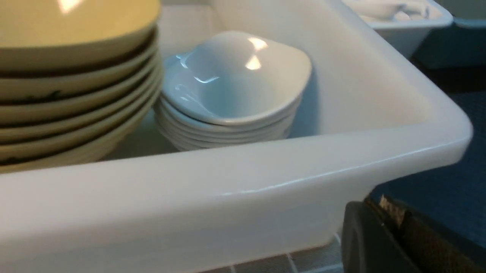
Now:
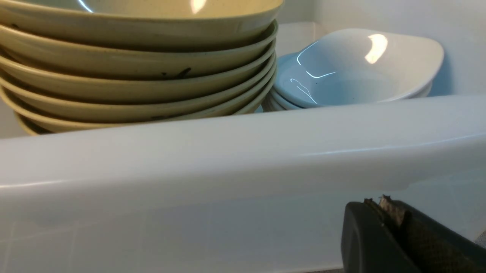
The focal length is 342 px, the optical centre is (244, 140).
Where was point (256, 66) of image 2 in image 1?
[135, 81]
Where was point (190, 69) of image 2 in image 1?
[59, 91]
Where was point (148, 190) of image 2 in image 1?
[4, 251]
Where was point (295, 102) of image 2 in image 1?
[183, 110]
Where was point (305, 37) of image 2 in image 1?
[200, 27]
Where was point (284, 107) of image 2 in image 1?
[173, 116]
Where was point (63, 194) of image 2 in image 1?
out of view
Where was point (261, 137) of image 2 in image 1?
[122, 187]
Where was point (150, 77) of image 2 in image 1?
[14, 101]
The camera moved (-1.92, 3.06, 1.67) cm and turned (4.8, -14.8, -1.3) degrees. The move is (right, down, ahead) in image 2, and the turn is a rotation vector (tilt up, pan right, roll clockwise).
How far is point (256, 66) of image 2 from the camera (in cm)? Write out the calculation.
Match in image 1: (135, 81)
Lens distortion: small
Corrected for the turn = (135, 81) rotated by (-4.8, 14.8, 1.3) degrees = (228, 111)
Disparity in y = 111 - 66 = 45 px
Pixels from centre = 111 - 140 = -29 px
Depth = (focal length · move down - pixels from centre · move ahead) / disparity = (342 · 3.06 - (-29) · 1.67) / 45 = (1046.52 - (-48.43)) / 45 = 1094.95 / 45 = 24.3 cm
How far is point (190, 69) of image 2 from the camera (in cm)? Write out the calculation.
Match in image 1: (59, 91)
Lens distortion: small
Corrected for the turn = (59, 91) rotated by (-4.8, 14.8, 1.3) degrees = (163, 121)
Disparity in y = 121 - 69 = 52 px
Pixels from centre = 121 - 140 = -19 px
Depth = (focal length · move down - pixels from centre · move ahead) / disparity = (342 · 3.06 - (-19) · 1.67) / 52 = (1046.52 - (-31.73)) / 52 = 1078.25 / 52 = 20.7 cm
